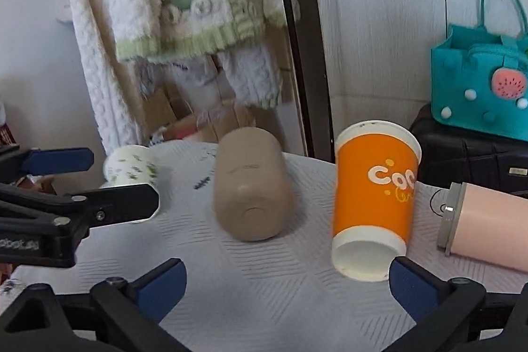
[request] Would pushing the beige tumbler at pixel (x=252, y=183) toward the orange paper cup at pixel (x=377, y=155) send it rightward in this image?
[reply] yes
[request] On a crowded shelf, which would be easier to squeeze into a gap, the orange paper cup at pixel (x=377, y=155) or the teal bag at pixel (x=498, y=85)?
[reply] the orange paper cup
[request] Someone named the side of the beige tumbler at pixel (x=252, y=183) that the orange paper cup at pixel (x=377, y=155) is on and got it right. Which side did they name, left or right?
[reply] right
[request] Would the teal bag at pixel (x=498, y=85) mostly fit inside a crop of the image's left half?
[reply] no
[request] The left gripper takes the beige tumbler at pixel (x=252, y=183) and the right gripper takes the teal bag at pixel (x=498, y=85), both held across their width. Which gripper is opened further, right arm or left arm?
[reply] right arm
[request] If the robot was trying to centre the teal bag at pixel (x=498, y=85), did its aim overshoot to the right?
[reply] no
